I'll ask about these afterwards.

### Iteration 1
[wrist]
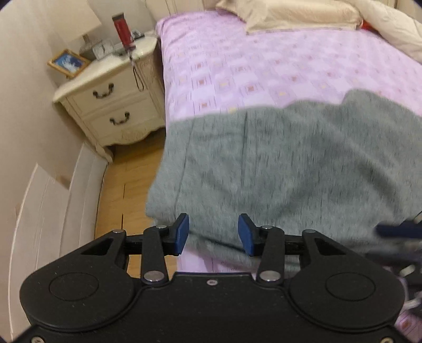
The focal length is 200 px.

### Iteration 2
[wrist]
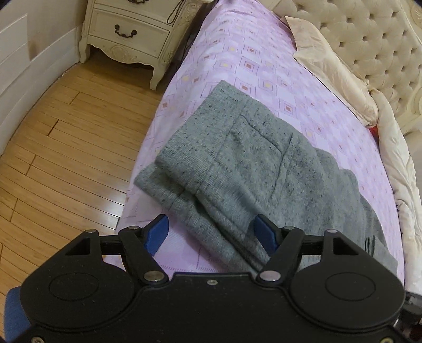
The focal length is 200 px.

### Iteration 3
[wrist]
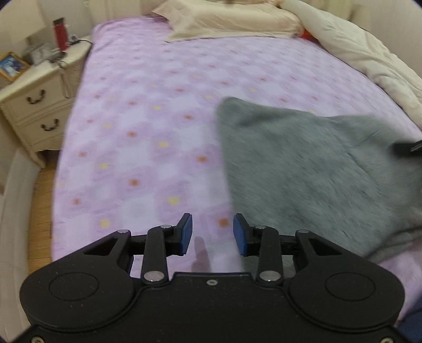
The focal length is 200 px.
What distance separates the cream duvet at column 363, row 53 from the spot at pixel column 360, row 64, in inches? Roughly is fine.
roughly 2 inches
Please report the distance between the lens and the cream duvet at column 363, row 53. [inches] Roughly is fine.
About 20 inches.
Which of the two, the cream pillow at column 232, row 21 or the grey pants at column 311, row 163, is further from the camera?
The cream pillow is deeper.
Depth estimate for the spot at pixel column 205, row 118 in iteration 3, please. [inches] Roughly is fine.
Somewhere near 11 inches.
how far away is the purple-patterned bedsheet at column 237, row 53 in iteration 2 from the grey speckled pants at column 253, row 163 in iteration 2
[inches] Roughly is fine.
10 inches or so.
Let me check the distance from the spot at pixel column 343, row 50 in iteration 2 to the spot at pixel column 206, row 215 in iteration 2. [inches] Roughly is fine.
It comes to 48 inches.
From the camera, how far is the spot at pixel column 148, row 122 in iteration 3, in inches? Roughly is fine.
Its depth is about 10 inches.
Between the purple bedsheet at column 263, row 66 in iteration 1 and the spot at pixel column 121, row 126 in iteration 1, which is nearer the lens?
The purple bedsheet at column 263, row 66 in iteration 1 is closer.
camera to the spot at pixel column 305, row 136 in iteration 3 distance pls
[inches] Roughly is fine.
9 inches from the camera.
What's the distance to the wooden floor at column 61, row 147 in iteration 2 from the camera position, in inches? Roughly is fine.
It's about 22 inches away.
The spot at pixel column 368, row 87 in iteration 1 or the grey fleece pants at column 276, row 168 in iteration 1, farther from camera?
That would be the spot at pixel column 368, row 87 in iteration 1.
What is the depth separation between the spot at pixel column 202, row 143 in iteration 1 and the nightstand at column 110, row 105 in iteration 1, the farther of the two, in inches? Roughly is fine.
I'd say 22 inches.
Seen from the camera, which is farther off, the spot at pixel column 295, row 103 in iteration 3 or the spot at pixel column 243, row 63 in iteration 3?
Looks like the spot at pixel column 243, row 63 in iteration 3.
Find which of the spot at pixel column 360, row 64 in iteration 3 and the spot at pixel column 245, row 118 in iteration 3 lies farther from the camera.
The spot at pixel column 360, row 64 in iteration 3 is farther.
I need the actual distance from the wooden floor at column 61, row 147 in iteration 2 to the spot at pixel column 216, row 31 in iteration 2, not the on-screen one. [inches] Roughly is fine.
Around 25 inches.
